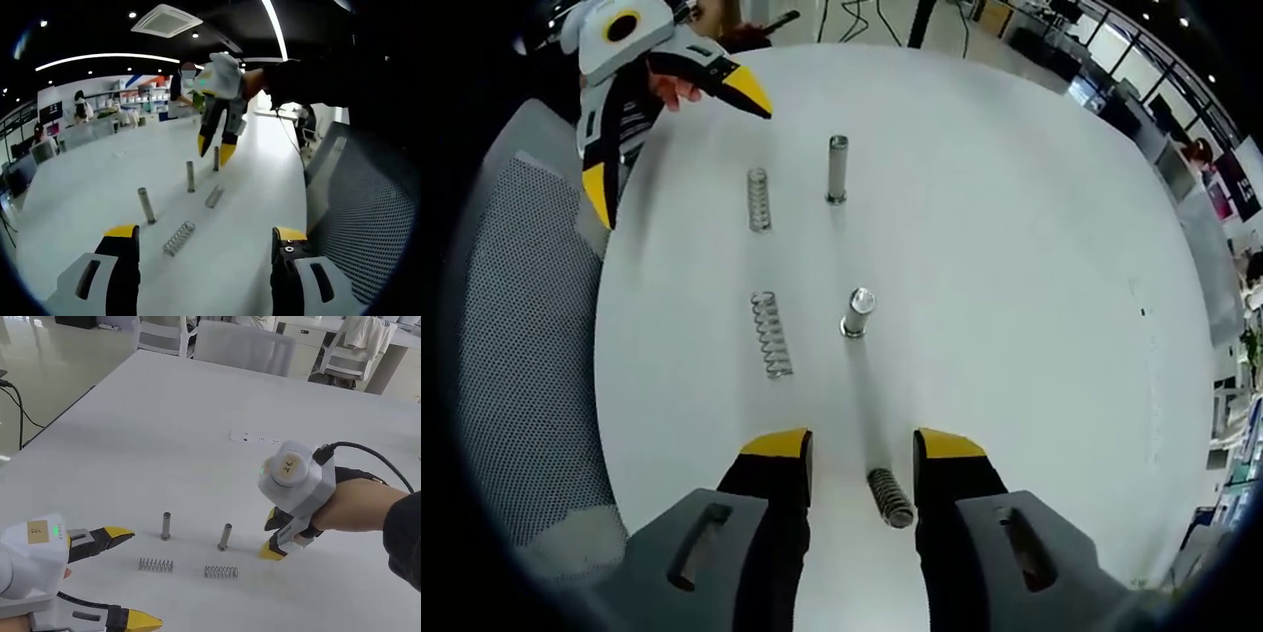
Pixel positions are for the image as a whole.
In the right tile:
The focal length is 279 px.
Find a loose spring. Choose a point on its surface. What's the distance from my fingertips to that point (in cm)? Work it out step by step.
Where the fingertips would meet: pixel (860, 439), depth ≈ 12.5 cm
Loose spring: pixel (769, 333), depth ≈ 16.8 cm
Forward = object depth − fingertip depth = 16.8 − 12.5 = 4.3 cm
Right of the fingertips ≈ -5.5 cm
Down from the fingertips ≈ -4.8 cm
Distance = √(forward² + right² + down²) = √(4.3² + (-5.5)² + (-4.8)²) = 8.5 cm
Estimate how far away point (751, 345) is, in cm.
16.6
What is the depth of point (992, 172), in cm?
22.7
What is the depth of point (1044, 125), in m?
0.281
